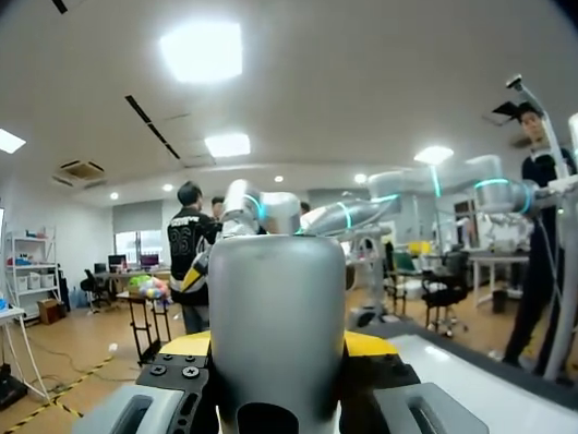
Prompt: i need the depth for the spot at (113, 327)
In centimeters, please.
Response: The distance from the camera to the spot at (113, 327) is 244.5 centimeters.

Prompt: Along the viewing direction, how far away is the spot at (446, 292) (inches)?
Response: In camera coordinates, the spot at (446, 292) has a depth of 78.4 inches.

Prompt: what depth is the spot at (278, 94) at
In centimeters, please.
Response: The camera is separated from the spot at (278, 94) by 220.7 centimeters.

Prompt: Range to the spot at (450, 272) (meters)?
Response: The distance from the camera to the spot at (450, 272) is 1.949 meters.

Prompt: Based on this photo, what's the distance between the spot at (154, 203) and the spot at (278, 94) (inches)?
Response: The direct distance between the spot at (154, 203) and the spot at (278, 94) works out to 150.4 inches.

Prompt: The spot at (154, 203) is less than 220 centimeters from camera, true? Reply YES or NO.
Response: NO

